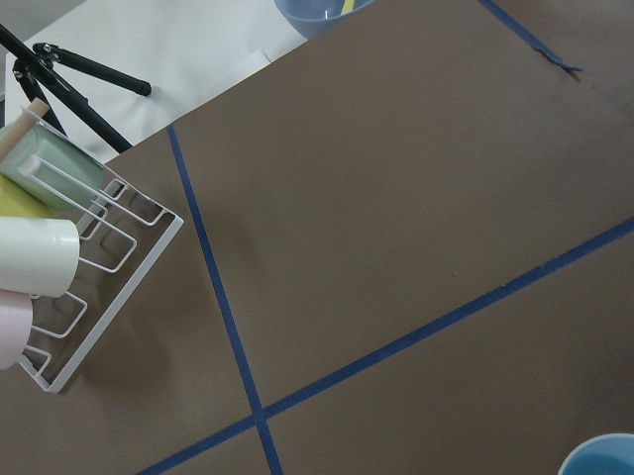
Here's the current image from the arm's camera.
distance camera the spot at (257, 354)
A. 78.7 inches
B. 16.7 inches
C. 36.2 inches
B
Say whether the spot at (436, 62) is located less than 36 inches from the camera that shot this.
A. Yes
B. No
A
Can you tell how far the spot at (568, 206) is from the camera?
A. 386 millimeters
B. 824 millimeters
A
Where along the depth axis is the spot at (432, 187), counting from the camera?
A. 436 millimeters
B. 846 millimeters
A
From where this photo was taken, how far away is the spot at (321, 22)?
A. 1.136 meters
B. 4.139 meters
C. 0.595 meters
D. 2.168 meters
C
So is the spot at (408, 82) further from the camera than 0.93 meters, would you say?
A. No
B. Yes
A
